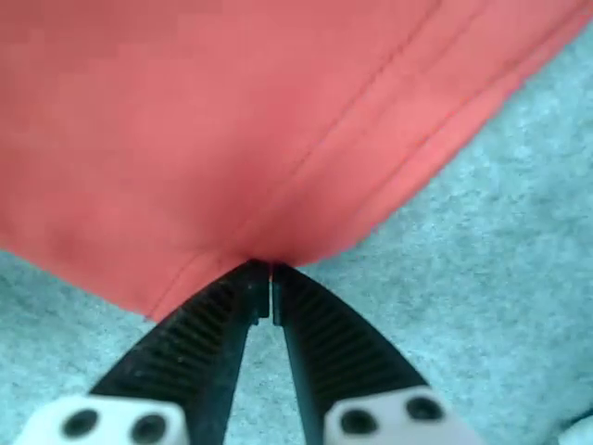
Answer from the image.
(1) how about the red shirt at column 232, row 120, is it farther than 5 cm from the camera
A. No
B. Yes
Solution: B
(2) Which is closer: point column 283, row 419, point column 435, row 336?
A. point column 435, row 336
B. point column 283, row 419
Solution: A
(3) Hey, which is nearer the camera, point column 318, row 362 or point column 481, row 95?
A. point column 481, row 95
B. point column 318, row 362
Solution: B
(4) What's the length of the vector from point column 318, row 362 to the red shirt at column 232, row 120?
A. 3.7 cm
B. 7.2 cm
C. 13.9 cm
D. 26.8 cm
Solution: B
